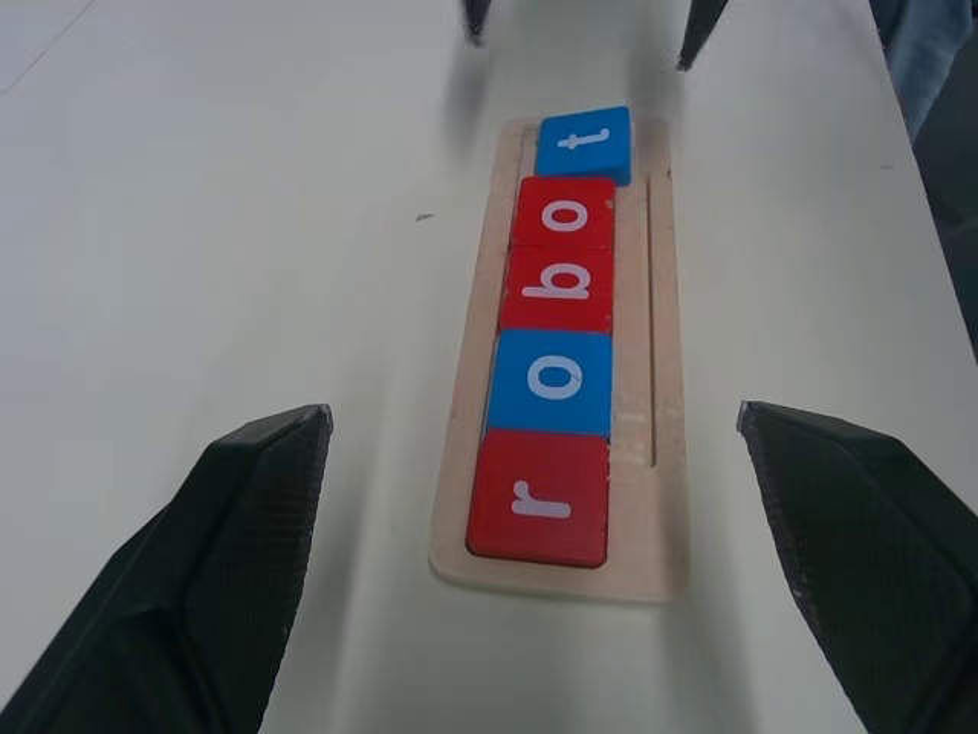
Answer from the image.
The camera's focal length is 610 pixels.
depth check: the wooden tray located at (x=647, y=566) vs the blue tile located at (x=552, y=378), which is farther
The blue tile
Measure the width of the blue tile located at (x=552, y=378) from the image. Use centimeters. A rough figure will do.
3 centimetres
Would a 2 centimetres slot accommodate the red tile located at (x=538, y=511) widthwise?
No
